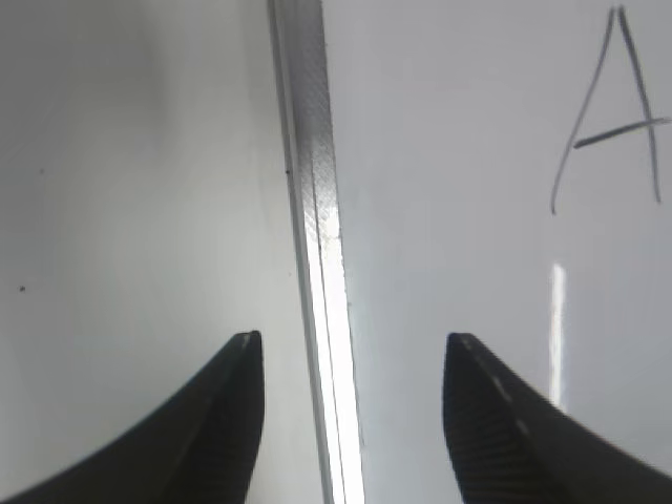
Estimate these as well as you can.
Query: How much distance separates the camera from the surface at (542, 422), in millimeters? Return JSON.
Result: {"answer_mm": 80}
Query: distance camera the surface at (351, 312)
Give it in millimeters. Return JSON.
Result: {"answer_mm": 253}
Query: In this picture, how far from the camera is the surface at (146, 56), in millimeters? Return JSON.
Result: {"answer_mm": 207}
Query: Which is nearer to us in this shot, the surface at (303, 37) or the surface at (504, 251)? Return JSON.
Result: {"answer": "surface at (303, 37)"}
